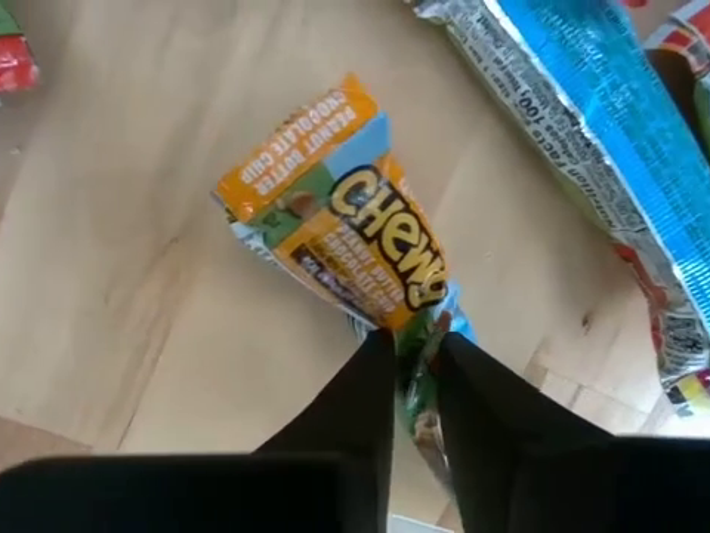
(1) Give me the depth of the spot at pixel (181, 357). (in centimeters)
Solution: 12.6 centimeters.
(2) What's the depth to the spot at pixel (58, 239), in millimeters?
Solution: 115 millimeters.
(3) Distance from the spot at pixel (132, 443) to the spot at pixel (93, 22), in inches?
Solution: 4.1 inches.
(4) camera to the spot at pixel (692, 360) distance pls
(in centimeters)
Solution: 11.1 centimeters.
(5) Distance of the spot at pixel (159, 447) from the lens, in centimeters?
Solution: 13.2 centimeters.
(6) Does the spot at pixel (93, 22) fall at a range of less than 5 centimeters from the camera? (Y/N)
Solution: N.
